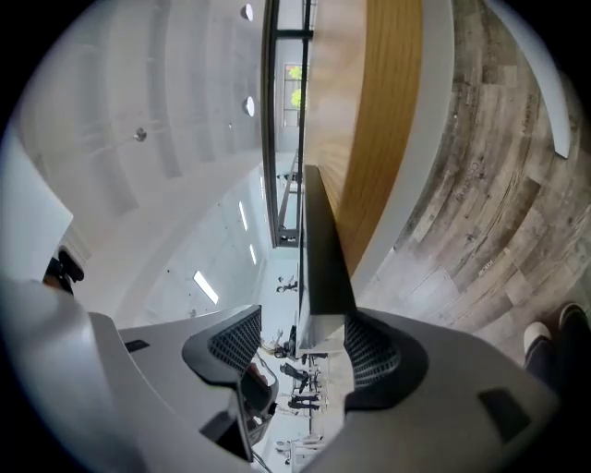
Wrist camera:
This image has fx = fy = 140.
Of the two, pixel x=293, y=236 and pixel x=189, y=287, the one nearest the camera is pixel x=293, y=236.
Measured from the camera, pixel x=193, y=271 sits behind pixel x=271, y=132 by 2.42 metres.
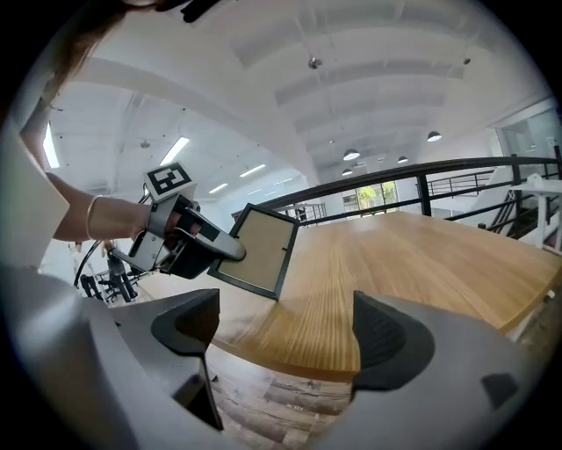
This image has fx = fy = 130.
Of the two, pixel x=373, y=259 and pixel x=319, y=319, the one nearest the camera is pixel x=319, y=319.
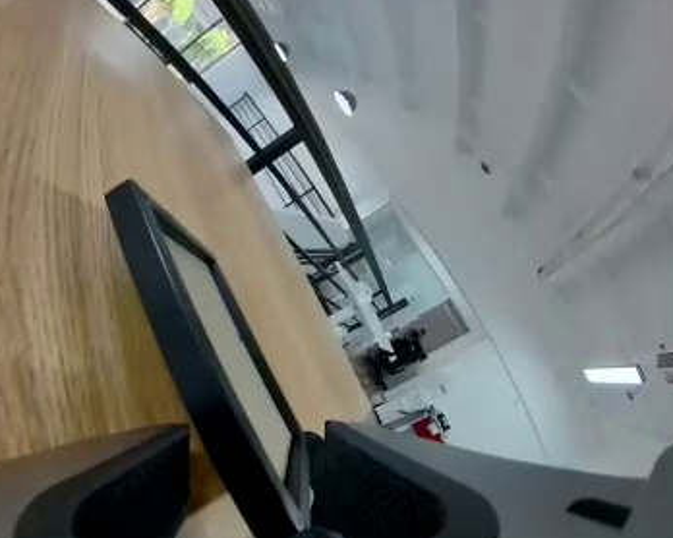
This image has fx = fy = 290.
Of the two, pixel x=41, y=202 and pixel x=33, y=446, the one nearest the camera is pixel x=33, y=446.
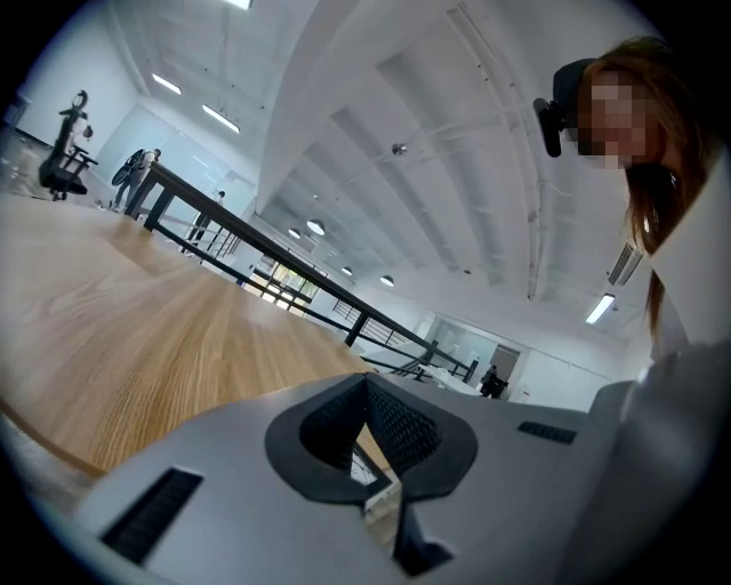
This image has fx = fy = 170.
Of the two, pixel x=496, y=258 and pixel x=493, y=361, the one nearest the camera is pixel x=496, y=258.
